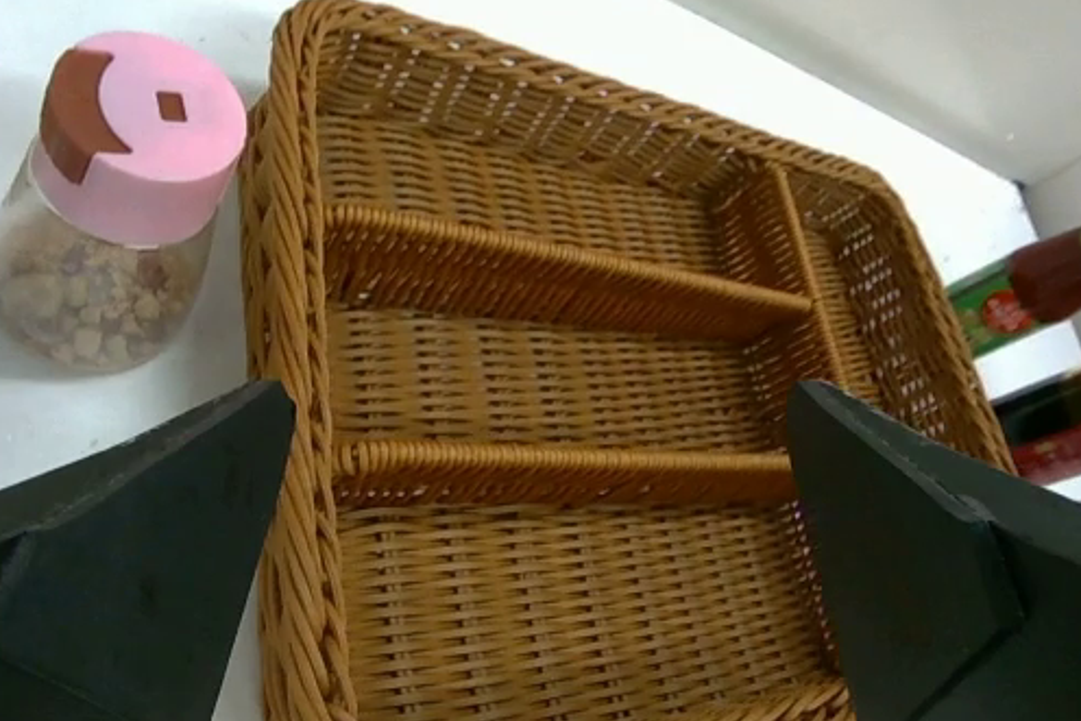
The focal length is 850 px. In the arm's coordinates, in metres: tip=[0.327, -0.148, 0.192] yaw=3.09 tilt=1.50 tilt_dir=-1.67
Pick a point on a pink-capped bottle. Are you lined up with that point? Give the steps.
Pink-capped bottle: at (94, 260)
Where the gripper would land if it went straight down: (301, 570)
Gap right in the image ≈ -0.074 m
Gap up in the image ≈ 0.071 m
Image right, in the arm's axes = (cos(yaw), sin(yaw)) = (cos(3.09), sin(3.09)) = (-0.999, 0.052)
Image up, in the arm's axes = (-sin(yaw), cos(yaw)) = (-0.052, -0.999)
Move = gap right · image right + gap up · image up = -0.074 · (-0.999, 0.052) + 0.071 · (-0.052, -0.999) = (0.070, -0.075) m
New position = tip + move = (0.327, -0.148) + (0.070, -0.075) = (0.397, -0.223) m
Length of the move = √(0.070² + (-0.075)²) = 0.103 m
Lined up (within 0.02 m)? 0.103 ≥ 0.02, so no
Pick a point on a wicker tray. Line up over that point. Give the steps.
Wicker tray: at (545, 288)
Where the gripper would land if it went straight down: (301, 570)
Gap right in the image ≈ 0.088 m
Gap up in the image ≈ 0.140 m
Image right, in the arm's axes = (cos(yaw), sin(yaw)) = (cos(3.09), sin(3.09)) = (-0.999, 0.052)
Image up, in the arm's axes = (-sin(yaw), cos(yaw)) = (-0.052, -0.999)
Move = gap right · image right + gap up · image up = 0.088 · (-0.999, 0.052) + 0.140 · (-0.052, -0.999) = (-0.095, -0.135) m
New position = tip + move = (0.327, -0.148) + (-0.095, -0.135) = (0.232, -0.283) m
Length of the move = √((-0.095)² + (-0.135)²) = 0.165 m
Lined up to begin with (within 0.02 m)? 0.165 ≥ 0.02, so no
